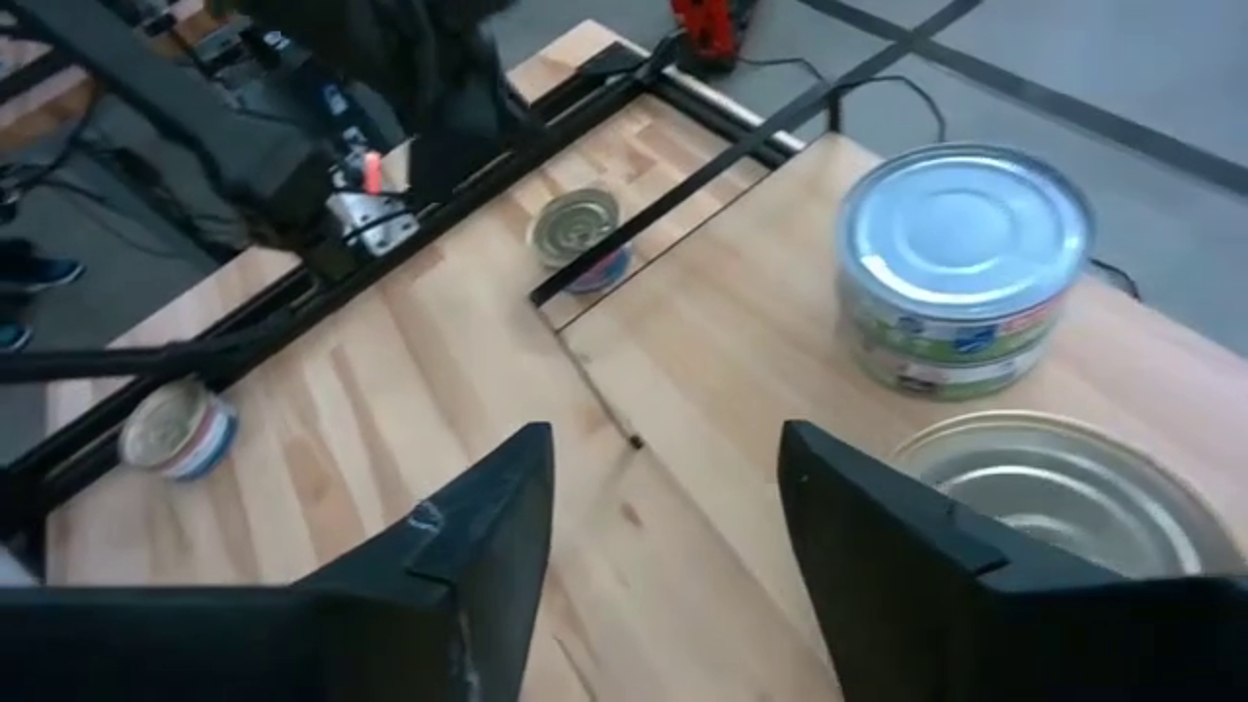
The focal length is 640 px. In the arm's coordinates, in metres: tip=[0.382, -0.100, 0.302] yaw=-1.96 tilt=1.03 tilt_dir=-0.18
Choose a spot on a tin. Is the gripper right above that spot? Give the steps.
Tin: pixel (964, 225)
Spot straight below the gripper: below the picture
Gap right in the picture: about 0.091 m
Gap up in the picture: about 0.129 m
Picture right, in the arm's axes = (cos(yaw), sin(yaw)) = (cos(-1.96), sin(-1.96)) = (-0.379, -0.925)
Picture up, in the arm's axes = (-sin(yaw), cos(yaw)) = (0.925, -0.379)
Move = gap right * picture right + gap up * picture up = 0.091 * (-0.379, -0.925) + 0.129 * (0.925, -0.379) = (0.085, -0.133) m
New position = tip + move = (0.382, -0.100) + (0.085, -0.133) = (0.467, -0.233) m
Length of the move = sqrt(0.085^2 + (-0.133)^2) = 0.158 m
Lined up (within 0.02 m)? 0.158 >= 0.02, so no
